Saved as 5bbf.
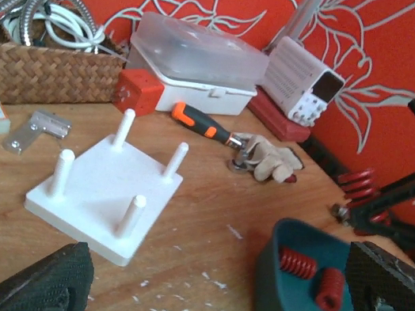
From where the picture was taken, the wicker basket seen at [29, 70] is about 38.2 centimetres away.
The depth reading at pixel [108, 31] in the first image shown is 61.2 centimetres.
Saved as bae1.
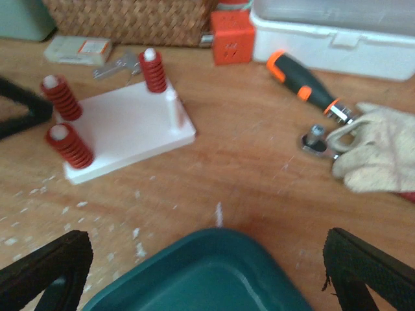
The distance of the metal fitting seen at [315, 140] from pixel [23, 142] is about 37.6 centimetres.
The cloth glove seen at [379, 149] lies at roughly 27.0 centimetres from the camera.
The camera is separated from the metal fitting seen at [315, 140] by 30.2 centimetres.
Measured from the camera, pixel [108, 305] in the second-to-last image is 27.9 centimetres away.
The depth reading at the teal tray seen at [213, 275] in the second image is 24.1 centimetres.
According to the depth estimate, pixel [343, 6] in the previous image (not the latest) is 76.4 centimetres from the camera.
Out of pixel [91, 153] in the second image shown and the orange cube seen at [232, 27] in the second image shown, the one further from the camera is the orange cube seen at [232, 27] in the second image shown.
